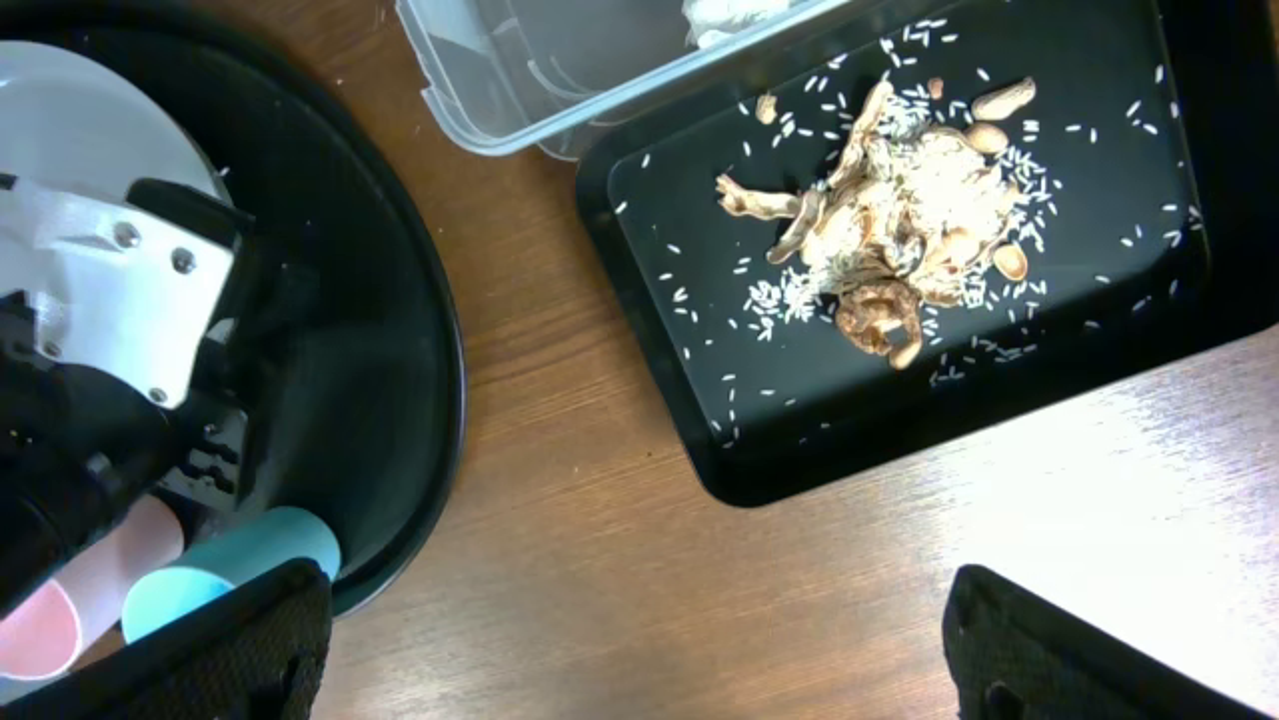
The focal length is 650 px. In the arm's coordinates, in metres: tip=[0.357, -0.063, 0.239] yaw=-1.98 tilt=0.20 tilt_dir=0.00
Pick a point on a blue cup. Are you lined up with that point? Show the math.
Blue cup: at (286, 533)
Where the gripper would land: (675, 312)
Error right in the image: about -0.211 m
Error up in the image: about -0.122 m
Image right, in the arm's axes = (cos(yaw), sin(yaw)) = (cos(-1.98), sin(-1.98)) = (-0.398, -0.917)
Image up, in the arm's axes = (-sin(yaw), cos(yaw)) = (0.917, -0.398)
Move = error right * image right + error up * image up = -0.211 * (-0.398, -0.917) + (-0.122) * (0.917, -0.398) = (-0.028, 0.242) m
Target = tip + move = (0.357, -0.063) + (-0.028, 0.242) = (0.329, 0.179) m
Distance to move = sqrt((-0.028)^2 + 0.242^2) = 0.244 m
Lined up (within 0.02 m)? 0.244 >= 0.02, so no
